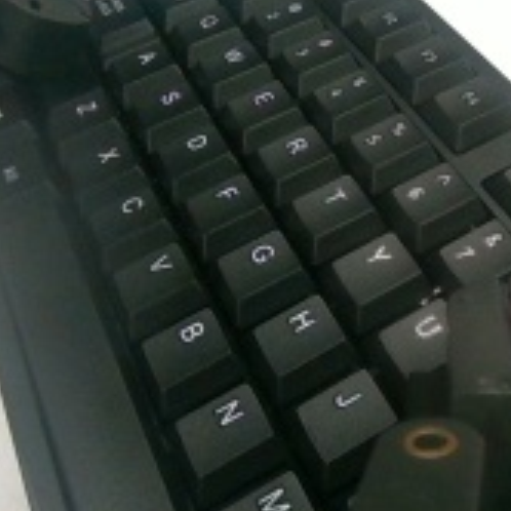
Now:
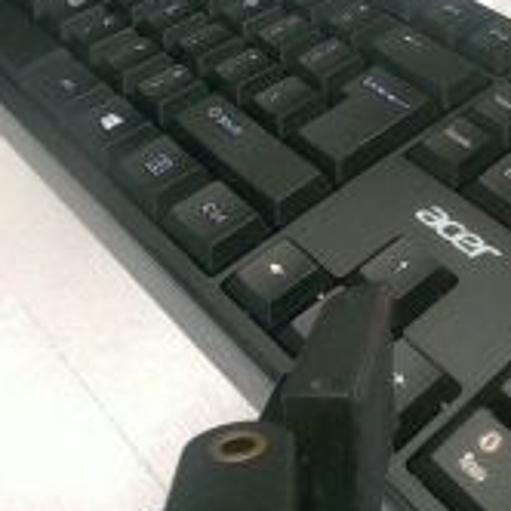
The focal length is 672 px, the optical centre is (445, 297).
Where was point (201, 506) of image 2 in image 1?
on the gripper
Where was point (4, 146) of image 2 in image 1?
out of view
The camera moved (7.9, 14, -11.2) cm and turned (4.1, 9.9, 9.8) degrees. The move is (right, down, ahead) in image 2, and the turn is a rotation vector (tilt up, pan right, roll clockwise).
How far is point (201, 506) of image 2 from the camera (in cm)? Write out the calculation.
In image 1: it moves with the camera, so can't triangulate
Depth ≈ 6.0 cm
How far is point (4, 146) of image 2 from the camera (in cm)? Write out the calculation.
In image 1: out of view, so can't triangulate
Depth ≈ 20.0 cm
